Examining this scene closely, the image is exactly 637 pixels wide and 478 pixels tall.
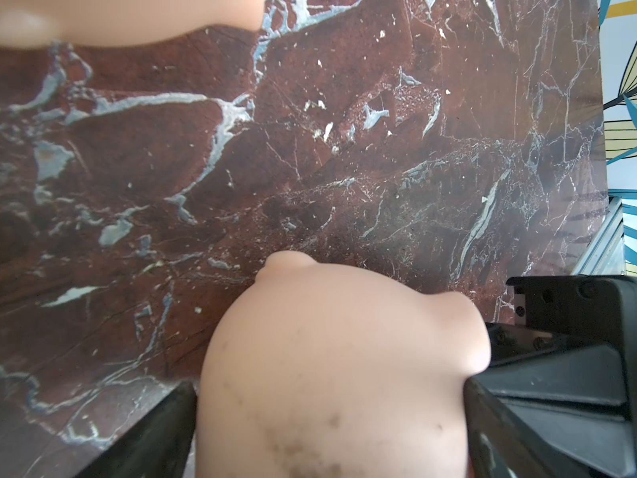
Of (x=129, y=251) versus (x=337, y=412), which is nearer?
(x=337, y=412)

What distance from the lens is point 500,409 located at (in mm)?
75

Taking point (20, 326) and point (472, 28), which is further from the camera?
point (472, 28)

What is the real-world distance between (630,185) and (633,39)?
226 millimetres

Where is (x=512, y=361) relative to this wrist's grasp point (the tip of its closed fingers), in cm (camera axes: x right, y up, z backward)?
(8.0, 0.1, -1.6)

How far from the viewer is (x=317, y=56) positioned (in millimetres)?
156

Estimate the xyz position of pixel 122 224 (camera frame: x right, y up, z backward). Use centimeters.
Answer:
(-8.4, 0.6, -11.7)

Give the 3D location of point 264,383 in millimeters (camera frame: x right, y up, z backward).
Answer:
(-15, -38, -75)

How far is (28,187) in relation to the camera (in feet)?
0.334

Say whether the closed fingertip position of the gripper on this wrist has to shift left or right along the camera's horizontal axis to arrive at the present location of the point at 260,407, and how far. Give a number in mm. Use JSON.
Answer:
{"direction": "left", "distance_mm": 18}

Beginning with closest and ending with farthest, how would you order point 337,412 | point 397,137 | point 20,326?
point 337,412 → point 20,326 → point 397,137

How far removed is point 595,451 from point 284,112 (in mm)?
196

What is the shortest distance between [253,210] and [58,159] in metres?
0.077

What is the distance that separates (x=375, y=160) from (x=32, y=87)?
0.166m

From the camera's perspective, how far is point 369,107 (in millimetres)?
177

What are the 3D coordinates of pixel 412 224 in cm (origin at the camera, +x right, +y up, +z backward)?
(7.3, 1.0, -20.6)

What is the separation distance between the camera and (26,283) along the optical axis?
0.340ft

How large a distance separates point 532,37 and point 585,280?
28.7 cm

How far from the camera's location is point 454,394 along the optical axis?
0.081 meters

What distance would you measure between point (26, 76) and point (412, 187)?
0.681ft

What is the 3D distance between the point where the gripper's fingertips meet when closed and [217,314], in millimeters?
71

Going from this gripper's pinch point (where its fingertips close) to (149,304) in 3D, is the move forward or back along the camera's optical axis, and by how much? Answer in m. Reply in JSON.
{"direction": "forward", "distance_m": 0.028}

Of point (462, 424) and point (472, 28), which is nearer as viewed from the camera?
point (462, 424)

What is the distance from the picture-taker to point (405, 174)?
0.199 m

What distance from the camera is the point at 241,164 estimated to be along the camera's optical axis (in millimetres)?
139

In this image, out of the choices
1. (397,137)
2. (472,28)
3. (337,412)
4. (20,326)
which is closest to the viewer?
(337,412)

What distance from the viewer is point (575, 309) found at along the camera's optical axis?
0.417ft
